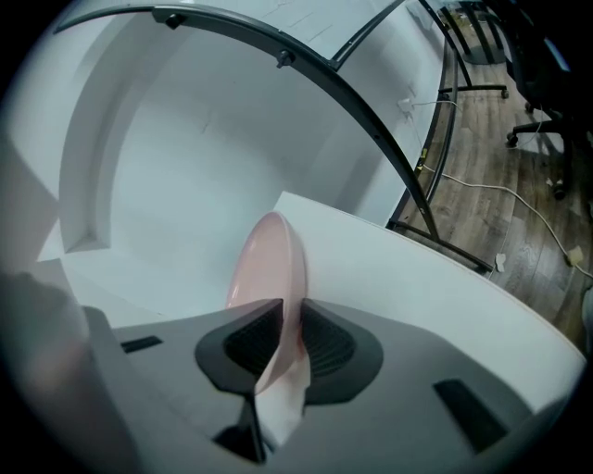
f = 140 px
What's the distance from my viewpoint to the spot at pixel [245, 191]? Round it. -> About 46 cm.
Looking at this photo, what's the depth of the spot at pixel [414, 282]? Round it. -> About 6 cm.
How far is the spot at pixel [172, 224] located from the spot at pixel [361, 205]? Round it. -> About 82 cm.
How distant is the spot at pixel [414, 282] from the spot at pixel [186, 268]? Round it. -> About 68 cm.
